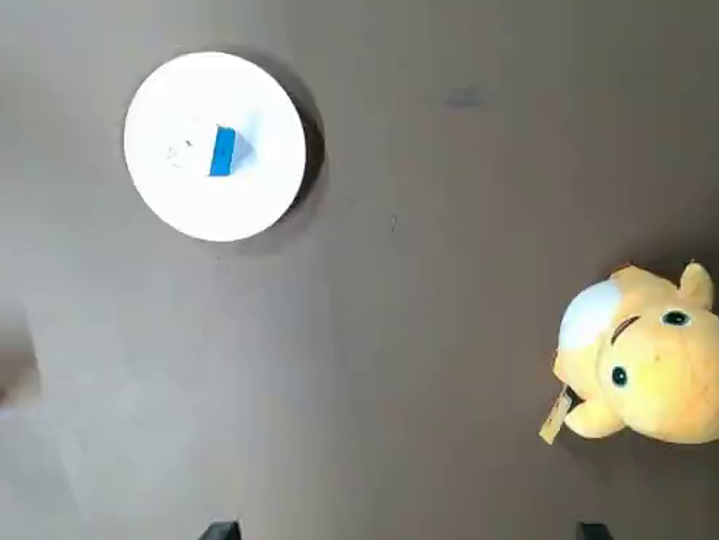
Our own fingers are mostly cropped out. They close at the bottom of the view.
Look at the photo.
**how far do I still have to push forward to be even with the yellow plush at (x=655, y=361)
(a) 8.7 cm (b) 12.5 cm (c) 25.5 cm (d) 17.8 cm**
(c) 25.5 cm

